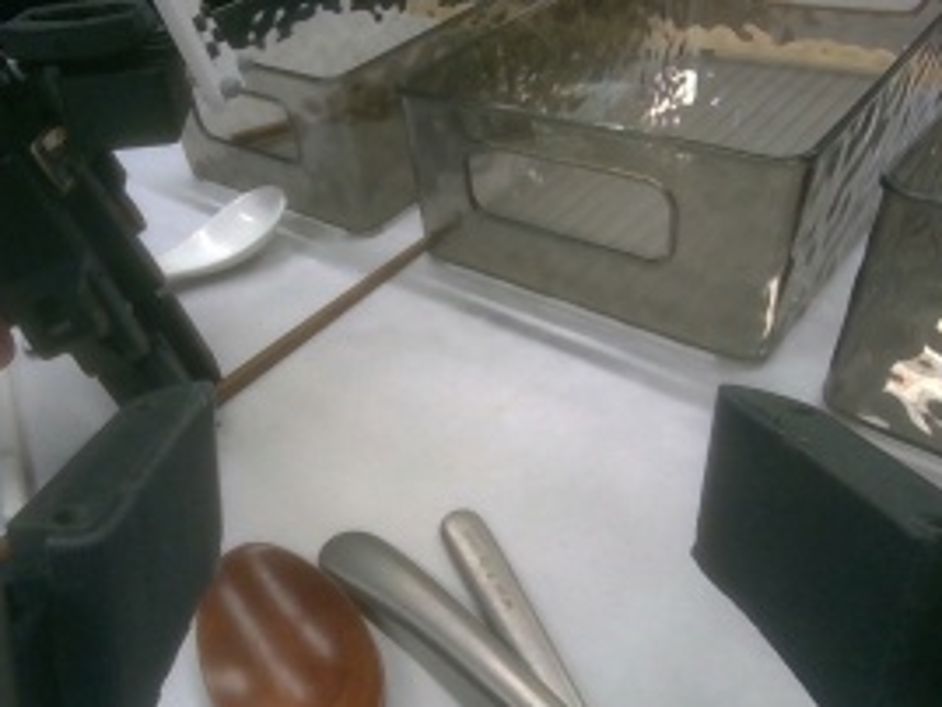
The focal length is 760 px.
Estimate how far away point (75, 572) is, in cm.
6.5
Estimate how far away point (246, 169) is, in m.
0.396
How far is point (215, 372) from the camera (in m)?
0.289
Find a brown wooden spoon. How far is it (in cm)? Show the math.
Location: (295, 656)
Edge pixels: (202, 674), (380, 668)
Apparent size = sqrt((380 - 202)^2 + (674 - 668)^2) = 178 px
Real size ≈ 4.3 cm
Distance from the camera = focal length * real size / apparent size = 760 * 4.3 / 178 = 18.4 cm
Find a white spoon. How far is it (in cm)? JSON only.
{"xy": [215, 232], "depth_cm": 36.2}
